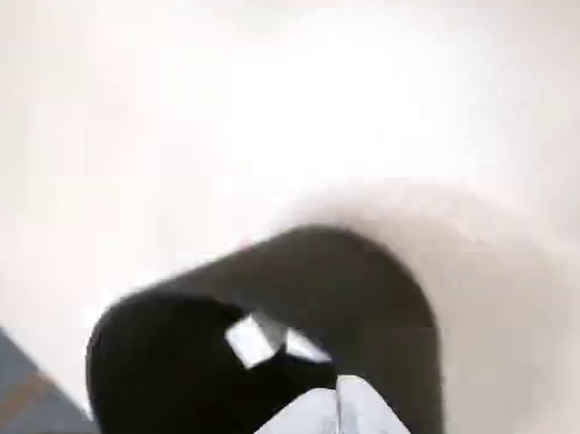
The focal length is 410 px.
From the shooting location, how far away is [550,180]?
0.169 m

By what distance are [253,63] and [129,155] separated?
0.100m

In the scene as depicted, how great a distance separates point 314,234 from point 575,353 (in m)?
0.119

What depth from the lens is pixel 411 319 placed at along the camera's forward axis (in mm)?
165

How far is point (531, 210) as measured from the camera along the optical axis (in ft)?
0.573

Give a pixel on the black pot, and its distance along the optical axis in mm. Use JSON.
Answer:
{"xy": [363, 273], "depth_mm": 164}

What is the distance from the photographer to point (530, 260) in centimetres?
18.1

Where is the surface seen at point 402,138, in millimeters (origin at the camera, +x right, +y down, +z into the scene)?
(48, -33, 186)

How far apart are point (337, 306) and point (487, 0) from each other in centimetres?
12.3

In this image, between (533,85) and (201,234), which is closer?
(533,85)

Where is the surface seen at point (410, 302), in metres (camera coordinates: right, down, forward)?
(0.049, 0.035, 0.175)

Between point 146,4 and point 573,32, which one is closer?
point 573,32

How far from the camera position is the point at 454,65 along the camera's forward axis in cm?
17.1

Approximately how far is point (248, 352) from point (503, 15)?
7.60 inches

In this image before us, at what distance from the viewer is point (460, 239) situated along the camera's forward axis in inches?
7.46

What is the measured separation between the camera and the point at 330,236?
188 millimetres

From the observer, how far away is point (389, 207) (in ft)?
0.642
